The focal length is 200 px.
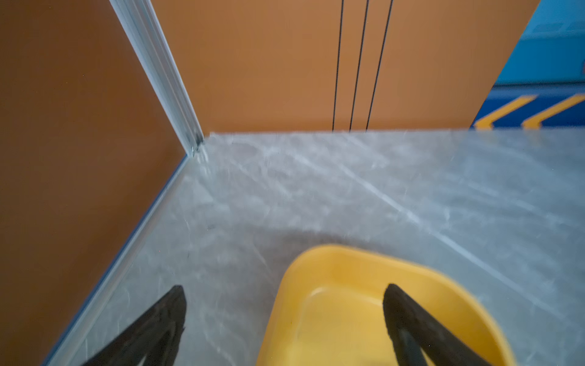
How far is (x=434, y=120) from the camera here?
42.6 centimetres

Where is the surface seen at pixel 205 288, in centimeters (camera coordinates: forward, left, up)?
(24.9, 9.7, -12.3)

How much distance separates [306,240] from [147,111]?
14.60 inches

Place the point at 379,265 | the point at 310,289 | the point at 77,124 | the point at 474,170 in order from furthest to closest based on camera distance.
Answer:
1. the point at 474,170
2. the point at 77,124
3. the point at 310,289
4. the point at 379,265

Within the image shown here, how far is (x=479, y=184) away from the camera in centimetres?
31.5

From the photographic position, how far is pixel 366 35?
0.34 meters

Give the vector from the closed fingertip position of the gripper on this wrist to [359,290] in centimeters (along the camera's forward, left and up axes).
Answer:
(12.7, -8.0, -6.1)

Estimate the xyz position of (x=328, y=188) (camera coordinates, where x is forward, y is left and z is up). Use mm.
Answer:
(340, -72, -14)

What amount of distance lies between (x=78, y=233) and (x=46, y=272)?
1.95 inches

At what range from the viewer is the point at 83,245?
11.43 inches

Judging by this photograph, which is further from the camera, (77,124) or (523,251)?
(77,124)

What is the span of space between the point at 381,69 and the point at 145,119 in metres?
0.45

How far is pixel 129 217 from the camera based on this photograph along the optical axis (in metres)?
0.36

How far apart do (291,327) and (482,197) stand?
319 mm

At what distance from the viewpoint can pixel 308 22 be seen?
0.34m

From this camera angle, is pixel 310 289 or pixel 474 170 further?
pixel 474 170

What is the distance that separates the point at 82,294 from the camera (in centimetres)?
28.7

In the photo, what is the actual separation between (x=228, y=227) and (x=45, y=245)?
0.21 meters

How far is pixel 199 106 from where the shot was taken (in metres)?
0.47

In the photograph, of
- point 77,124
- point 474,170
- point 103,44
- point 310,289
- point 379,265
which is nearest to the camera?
point 379,265

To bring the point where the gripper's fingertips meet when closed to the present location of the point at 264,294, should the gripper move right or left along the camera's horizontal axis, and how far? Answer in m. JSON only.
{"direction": "left", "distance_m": 0.024}

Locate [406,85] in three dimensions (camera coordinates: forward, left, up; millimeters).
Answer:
(388, -230, 166)

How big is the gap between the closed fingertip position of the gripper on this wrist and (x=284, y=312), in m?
0.10

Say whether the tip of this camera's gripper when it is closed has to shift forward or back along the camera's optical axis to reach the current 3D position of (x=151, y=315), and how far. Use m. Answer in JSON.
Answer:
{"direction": "back", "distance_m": 0.019}

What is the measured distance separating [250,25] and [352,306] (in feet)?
1.38

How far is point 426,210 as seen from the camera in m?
0.29

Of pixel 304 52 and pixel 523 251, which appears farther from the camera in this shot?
pixel 304 52
